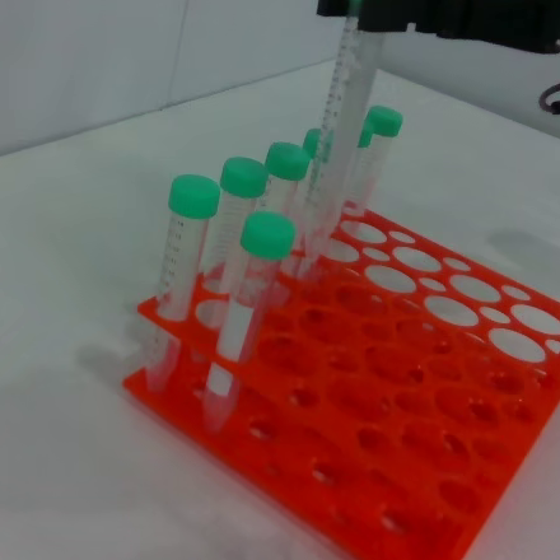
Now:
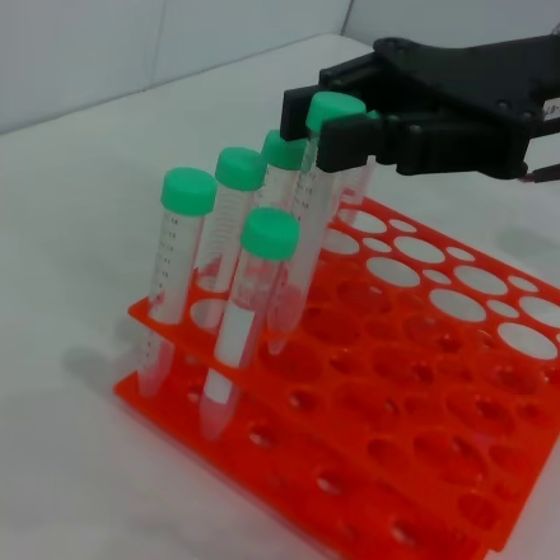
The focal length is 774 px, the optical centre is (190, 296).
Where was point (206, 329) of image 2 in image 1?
[211, 327]
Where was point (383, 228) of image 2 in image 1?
[383, 239]
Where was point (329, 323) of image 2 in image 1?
[326, 325]
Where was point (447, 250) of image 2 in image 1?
[444, 260]
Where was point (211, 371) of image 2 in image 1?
[214, 365]
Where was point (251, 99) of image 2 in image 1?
[261, 117]
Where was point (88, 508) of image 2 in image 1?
[96, 491]
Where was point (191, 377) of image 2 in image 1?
[197, 374]
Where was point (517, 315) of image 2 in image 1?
[508, 321]
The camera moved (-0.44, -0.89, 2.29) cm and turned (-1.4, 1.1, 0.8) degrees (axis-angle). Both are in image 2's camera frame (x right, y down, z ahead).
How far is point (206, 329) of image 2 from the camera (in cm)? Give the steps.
In image 1: (211, 327)
Lens distortion: small
With the camera's turn undone = (211, 327) rotated by (1.4, -1.1, -0.8) degrees = (196, 308)
Parallax in y = 308 - 329 = -21 px
Pixels from centre = 308 - 296 = 12 px
Depth = (focal length × move down - pixels from centre × move ahead) / parallax = (774 × (-0.89) - 12 × 2.29) / (-21) = (-688.86 - 27.48) / (-21) = -716.34 / (-21) = 34.1 cm
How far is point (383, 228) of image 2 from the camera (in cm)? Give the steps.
In image 1: (383, 239)
Lens distortion: small
With the camera's turn undone = (383, 239) rotated by (1.4, -1.1, -0.8) degrees = (367, 218)
Parallax in x = 367 - 383 = -16 px
Pixels from centre = 367 - 190 = 177 px
Depth = (focal length × move right - pixels from centre × move ahead) / parallax = (774 × (-0.44) - 177 × 2.29) / (-16) = (-340.56 - 405.33) / (-16) = -745.89 / (-16) = 46.6 cm
